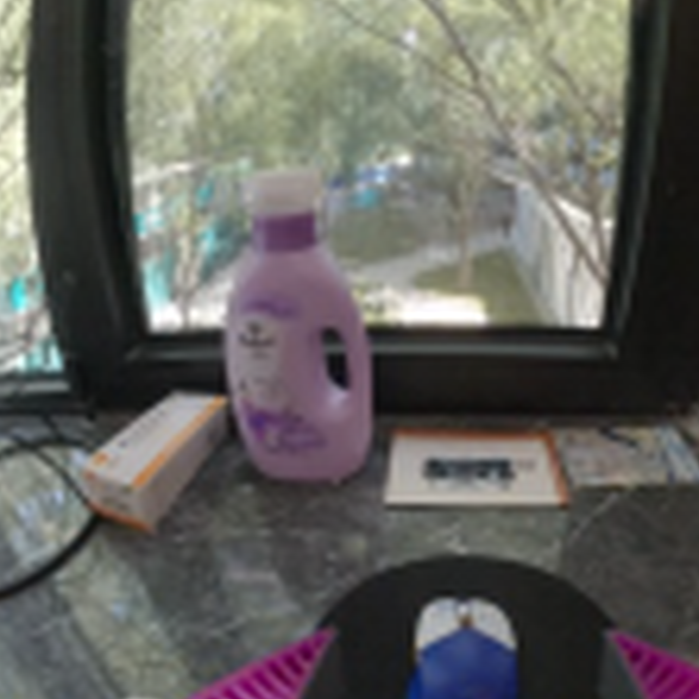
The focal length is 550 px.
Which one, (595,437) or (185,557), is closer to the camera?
(185,557)

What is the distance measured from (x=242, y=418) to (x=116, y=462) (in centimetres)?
12.5

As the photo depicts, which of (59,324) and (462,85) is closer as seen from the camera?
(462,85)

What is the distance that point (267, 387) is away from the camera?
18.18 inches

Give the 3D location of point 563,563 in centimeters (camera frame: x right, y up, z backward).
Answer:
(16.0, -16.2, -37.4)

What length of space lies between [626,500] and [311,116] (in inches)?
18.72

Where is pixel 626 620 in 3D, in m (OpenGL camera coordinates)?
(0.188, -0.186, -0.314)

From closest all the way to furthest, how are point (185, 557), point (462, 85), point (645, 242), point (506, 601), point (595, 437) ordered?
1. point (506, 601)
2. point (185, 557)
3. point (645, 242)
4. point (462, 85)
5. point (595, 437)

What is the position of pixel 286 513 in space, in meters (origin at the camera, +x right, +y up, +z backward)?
(-0.058, -0.139, -0.463)

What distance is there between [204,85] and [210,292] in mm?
235

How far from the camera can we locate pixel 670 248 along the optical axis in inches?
18.06

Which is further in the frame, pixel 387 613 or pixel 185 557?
pixel 185 557

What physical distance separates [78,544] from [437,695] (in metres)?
0.352

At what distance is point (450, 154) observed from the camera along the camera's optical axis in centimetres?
52.3

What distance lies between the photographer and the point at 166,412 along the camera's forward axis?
53.6cm

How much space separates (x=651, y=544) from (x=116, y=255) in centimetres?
60.1

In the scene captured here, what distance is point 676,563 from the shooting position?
35.5 centimetres

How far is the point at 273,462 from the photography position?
0.494 metres

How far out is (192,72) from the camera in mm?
507

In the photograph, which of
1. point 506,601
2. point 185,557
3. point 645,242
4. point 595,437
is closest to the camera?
point 506,601

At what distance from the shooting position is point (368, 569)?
392 millimetres

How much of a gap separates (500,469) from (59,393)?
550mm

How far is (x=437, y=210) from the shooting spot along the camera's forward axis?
550mm
